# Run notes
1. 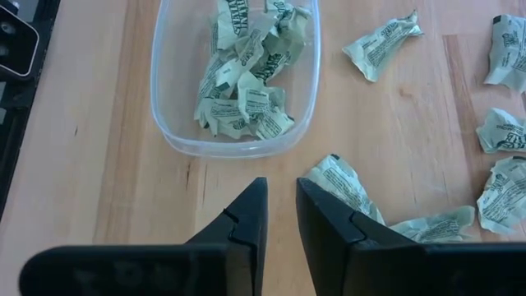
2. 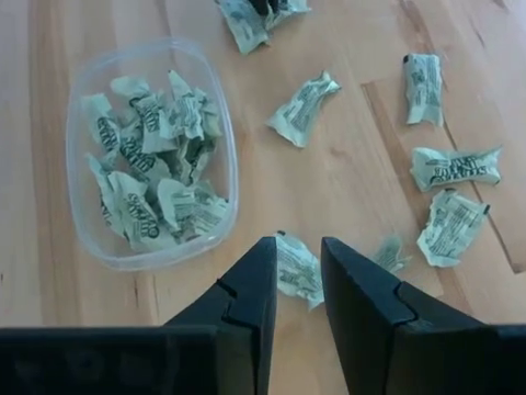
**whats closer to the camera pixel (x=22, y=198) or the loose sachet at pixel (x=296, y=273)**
The loose sachet at pixel (x=296, y=273), I think.

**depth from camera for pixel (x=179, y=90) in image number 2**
That's 24.7 centimetres.

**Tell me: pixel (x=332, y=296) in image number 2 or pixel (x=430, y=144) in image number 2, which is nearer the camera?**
Pixel (x=332, y=296) in image number 2, it seems.

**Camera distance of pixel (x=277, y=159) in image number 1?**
It's 18.3 centimetres away.

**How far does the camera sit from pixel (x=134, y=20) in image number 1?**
Looks like 22.6 centimetres.

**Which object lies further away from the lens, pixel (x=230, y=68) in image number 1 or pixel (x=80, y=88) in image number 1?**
Pixel (x=80, y=88) in image number 1 is the more distant one.

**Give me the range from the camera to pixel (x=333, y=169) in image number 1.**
Its depth is about 17.3 centimetres.

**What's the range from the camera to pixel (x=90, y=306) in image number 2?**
It's roughly 23.1 centimetres from the lens.

